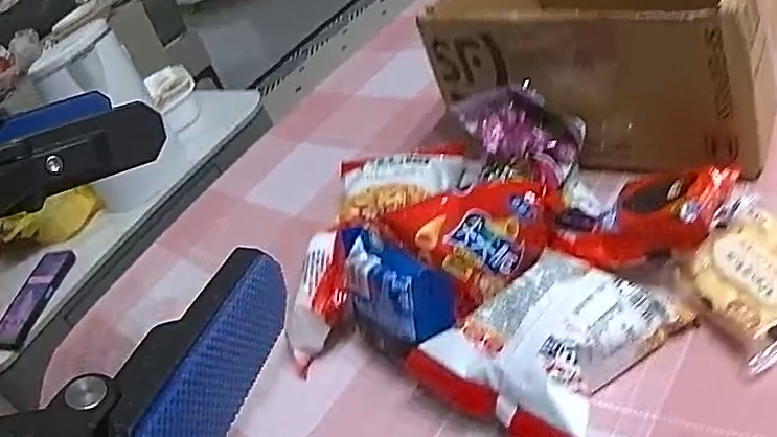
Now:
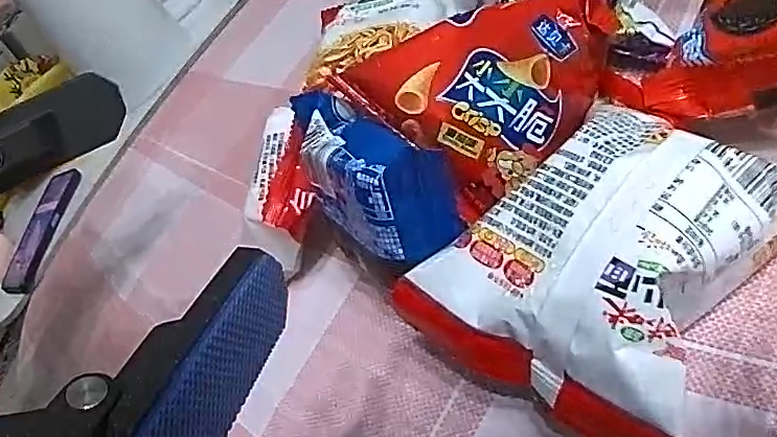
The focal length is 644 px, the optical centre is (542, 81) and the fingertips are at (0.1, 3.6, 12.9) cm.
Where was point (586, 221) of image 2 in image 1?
[535, 316]
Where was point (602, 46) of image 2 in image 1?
[552, 216]
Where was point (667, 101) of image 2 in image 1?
[590, 252]
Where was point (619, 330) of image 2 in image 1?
[551, 376]
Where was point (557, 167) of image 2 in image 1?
[519, 286]
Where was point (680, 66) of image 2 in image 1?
[600, 232]
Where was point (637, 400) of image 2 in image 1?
[561, 419]
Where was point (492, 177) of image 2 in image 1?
[475, 291]
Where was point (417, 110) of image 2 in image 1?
[430, 246]
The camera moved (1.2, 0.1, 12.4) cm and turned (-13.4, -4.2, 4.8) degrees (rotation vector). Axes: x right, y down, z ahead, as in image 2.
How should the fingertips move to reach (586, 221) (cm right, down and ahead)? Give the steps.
Same point in image 1: (535, 316)
Lens distortion: too large to triangulate
Estimated depth ≈ 16.0 cm
Right of the camera = (x - centre x) · depth / focal length = (586 - 542) · 16.0 / 644 = 1.1 cm
Down from the camera = (y - centre y) · depth / focal length = (221 - 81) · 16.0 / 644 = 3.5 cm
Offset = (right, down, depth) - fingertips = (1.1, 3.5, 16.0) - (0.1, 3.6, 12.9) = (1.0, -0.1, 3.1) cm
Would closing now pinch that exact spot? no
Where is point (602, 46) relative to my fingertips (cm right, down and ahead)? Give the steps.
Same point in image 1: (552, 216)
Lens distortion: too large to triangulate
Estimated depth ≈ 21.3 cm
Right of the camera = (x - centre x) · depth / focal length = (602 - 542) · 21.3 / 644 = 2.0 cm
Down from the camera = (y - centre y) · depth / focal length = (46 - 81) · 21.3 / 644 = -1.2 cm
Offset = (right, down, depth) - fingertips = (2.0, -1.2, 21.3) - (0.1, 3.6, 12.9) = (1.9, -4.8, 8.4) cm
Would closing now pinch that exact spot? no
